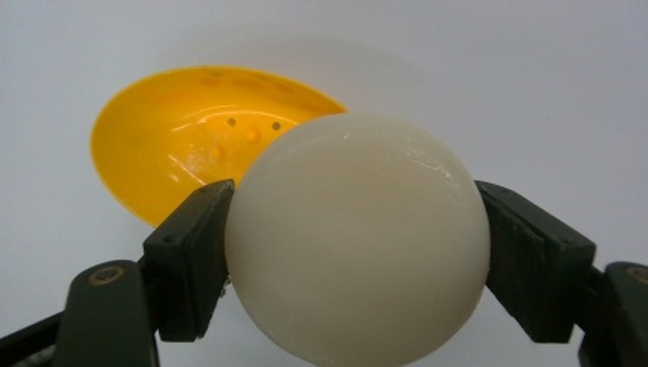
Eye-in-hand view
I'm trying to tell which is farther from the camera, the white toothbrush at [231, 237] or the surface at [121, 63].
not in the image
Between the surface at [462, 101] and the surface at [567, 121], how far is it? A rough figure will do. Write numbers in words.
fifty-four millimetres
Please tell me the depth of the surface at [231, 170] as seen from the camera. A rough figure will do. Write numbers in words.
one hundred seventy-five millimetres
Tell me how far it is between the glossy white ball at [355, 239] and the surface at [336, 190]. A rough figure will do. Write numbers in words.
twelve millimetres
